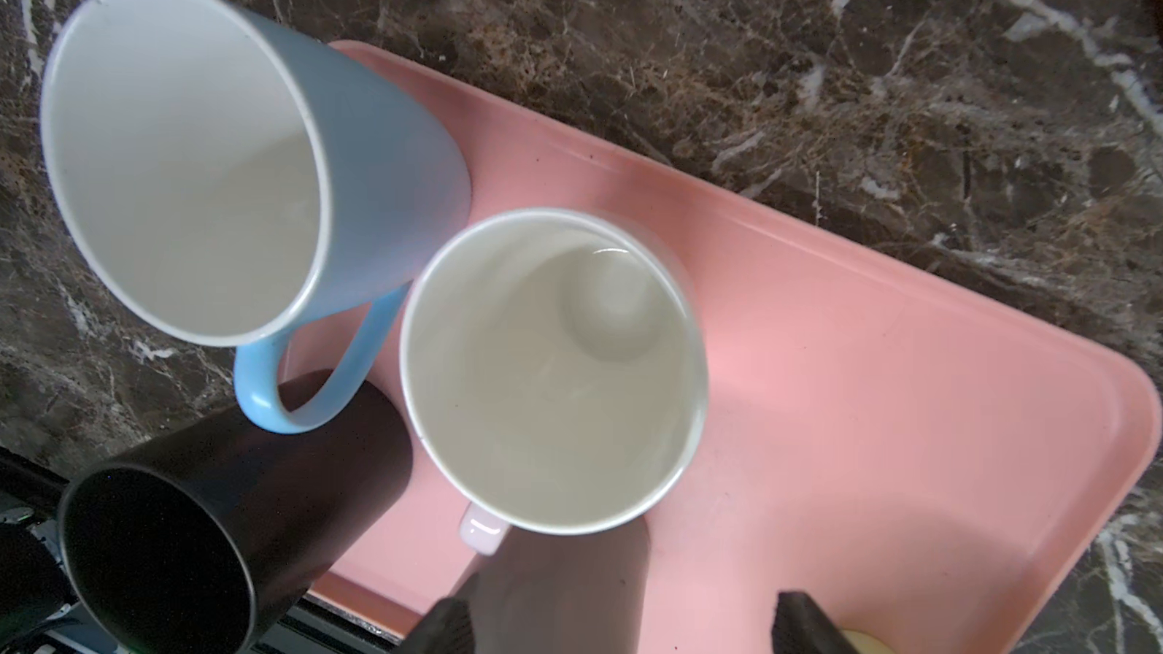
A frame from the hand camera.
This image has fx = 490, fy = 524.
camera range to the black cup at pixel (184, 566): 20.6cm
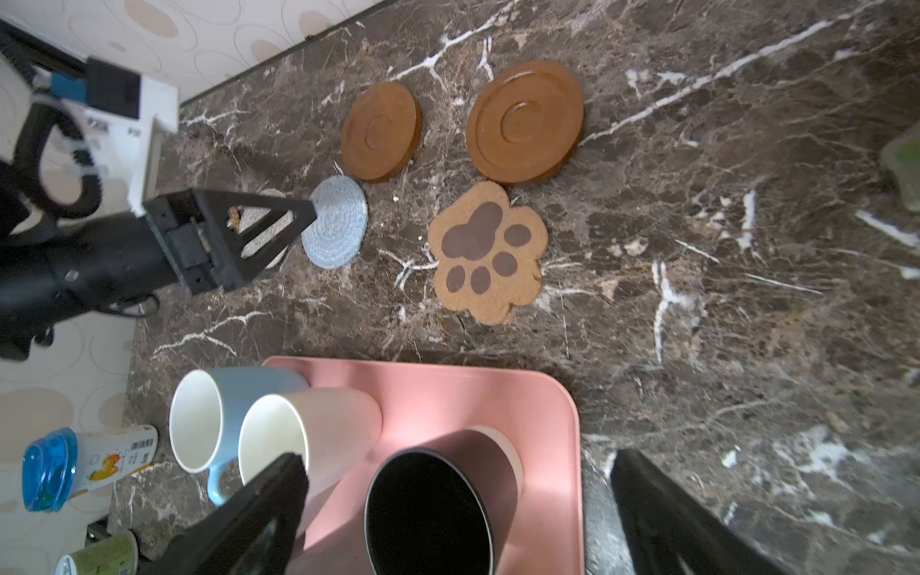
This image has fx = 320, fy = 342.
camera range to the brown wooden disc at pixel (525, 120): 29.9cm
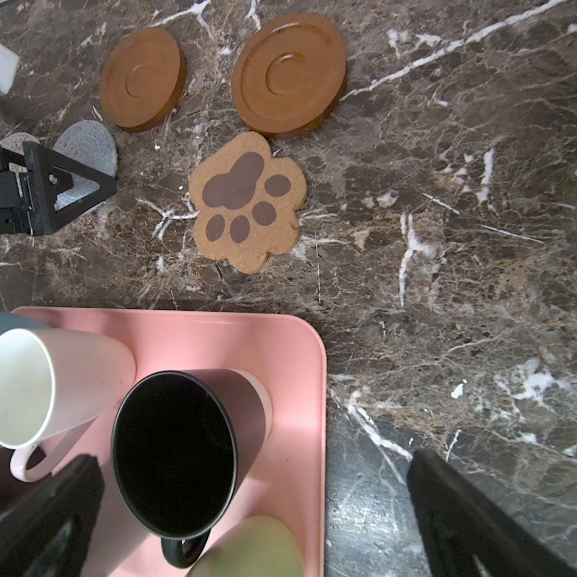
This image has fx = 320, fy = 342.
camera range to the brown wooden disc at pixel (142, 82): 36.4cm
